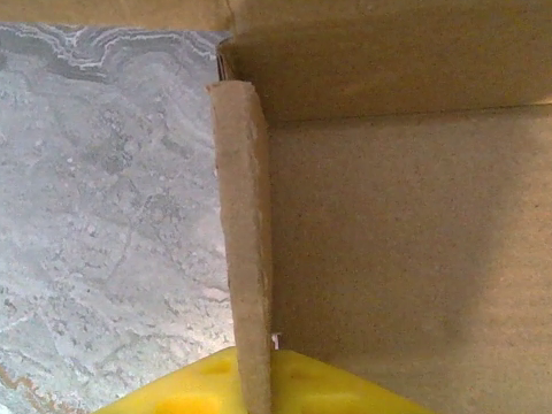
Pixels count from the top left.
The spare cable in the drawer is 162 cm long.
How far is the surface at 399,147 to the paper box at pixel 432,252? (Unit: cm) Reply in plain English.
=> Close to 2.3 cm.
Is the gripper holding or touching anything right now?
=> The yellow fingers are on either side of a cardboard wall and look to be gripping it.
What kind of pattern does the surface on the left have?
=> It has a grey marbled, stone-like pattern with wavy veins near the top.
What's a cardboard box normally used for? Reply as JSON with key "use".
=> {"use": "storing, packing or shipping items"}
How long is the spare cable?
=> The spare cable is 162 cm long.
